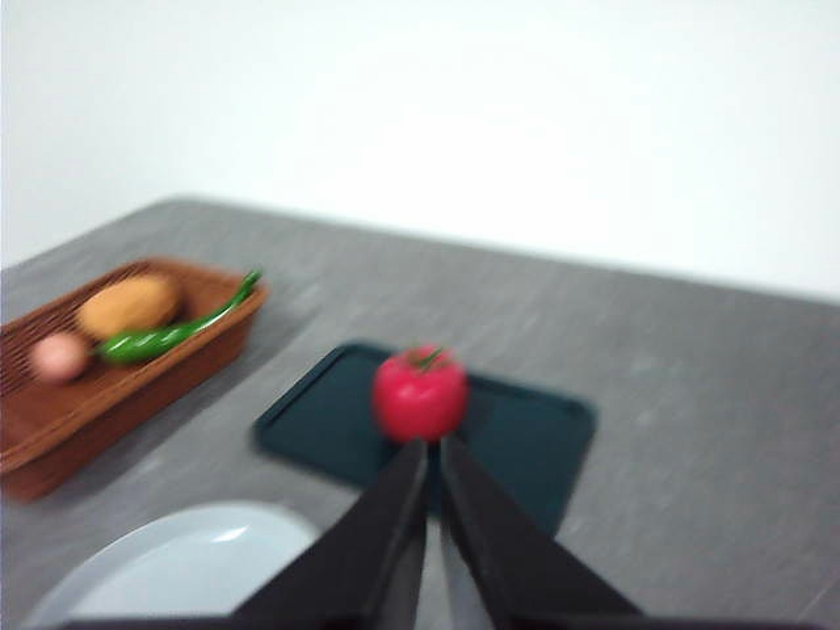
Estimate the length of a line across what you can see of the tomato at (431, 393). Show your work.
Actual span ≈ 7.6 cm
Edges: (371, 396), (467, 392)
Apparent span = sqrt((467 - 371)^2 + (396 - 392)^2) = 96 px
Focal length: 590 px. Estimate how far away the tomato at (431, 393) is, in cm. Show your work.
Depth = focal length * actual span / apparent span = 590 * 7.6 / 96 = 46.7 cm
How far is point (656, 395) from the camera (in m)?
0.538
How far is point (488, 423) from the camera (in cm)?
50.9
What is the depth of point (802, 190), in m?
0.631
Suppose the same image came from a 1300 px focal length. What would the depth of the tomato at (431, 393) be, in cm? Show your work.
Depth = focal length * actual span / apparent span = 1300 * 7.6 / 96 = 102.9 cm
